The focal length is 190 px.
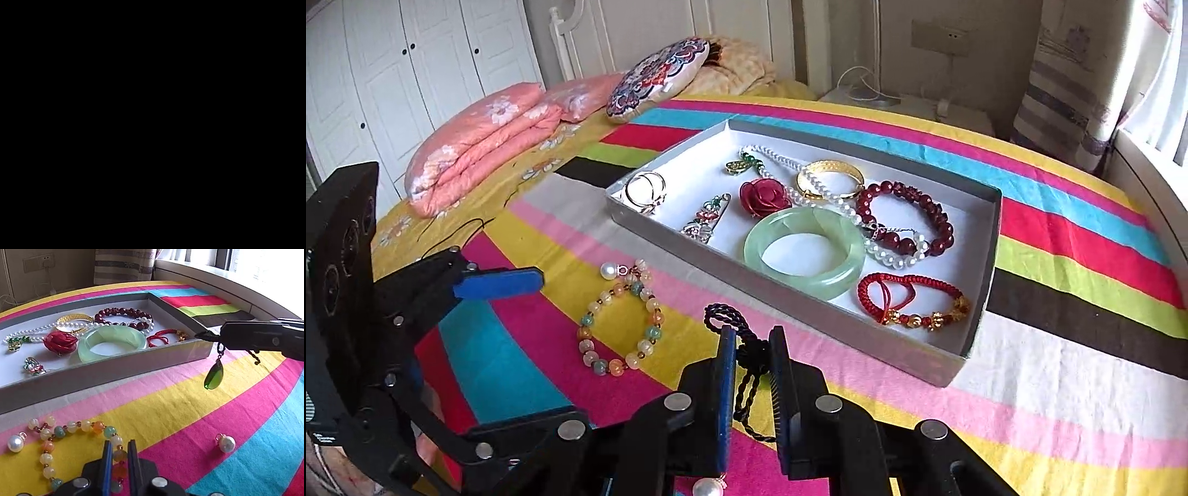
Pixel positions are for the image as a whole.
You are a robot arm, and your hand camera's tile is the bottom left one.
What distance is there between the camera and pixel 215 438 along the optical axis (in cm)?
14.8

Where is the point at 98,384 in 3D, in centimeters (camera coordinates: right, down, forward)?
(-5.0, 1.1, 17.4)

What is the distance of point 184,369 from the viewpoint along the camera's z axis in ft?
0.70

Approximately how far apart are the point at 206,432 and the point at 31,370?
0.18 meters

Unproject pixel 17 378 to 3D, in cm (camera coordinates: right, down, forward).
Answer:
(-14.3, 0.2, 16.6)

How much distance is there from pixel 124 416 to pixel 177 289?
18.13 inches

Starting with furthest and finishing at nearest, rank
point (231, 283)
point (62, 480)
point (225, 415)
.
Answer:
point (231, 283), point (225, 415), point (62, 480)

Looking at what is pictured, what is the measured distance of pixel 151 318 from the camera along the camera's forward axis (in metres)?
0.28

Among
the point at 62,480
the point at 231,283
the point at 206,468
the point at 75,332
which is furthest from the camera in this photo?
the point at 231,283

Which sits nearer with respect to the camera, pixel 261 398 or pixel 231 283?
pixel 261 398

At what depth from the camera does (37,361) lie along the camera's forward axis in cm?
19.2

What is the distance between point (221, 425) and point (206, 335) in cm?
8.0

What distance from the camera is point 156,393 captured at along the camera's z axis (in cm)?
17.8

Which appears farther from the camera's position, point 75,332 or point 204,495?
point 75,332

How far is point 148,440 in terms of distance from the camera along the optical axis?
0.14 meters

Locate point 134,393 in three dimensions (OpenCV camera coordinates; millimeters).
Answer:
(-16, 19, 175)

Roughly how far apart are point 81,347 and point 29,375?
0.07 m

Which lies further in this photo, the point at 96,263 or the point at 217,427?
the point at 96,263

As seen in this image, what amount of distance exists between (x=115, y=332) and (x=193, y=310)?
215mm

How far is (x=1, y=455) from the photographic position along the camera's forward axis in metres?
0.10

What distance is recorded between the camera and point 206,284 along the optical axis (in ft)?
1.76

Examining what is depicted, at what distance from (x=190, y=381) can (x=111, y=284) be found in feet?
2.45

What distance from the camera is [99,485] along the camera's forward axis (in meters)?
0.07
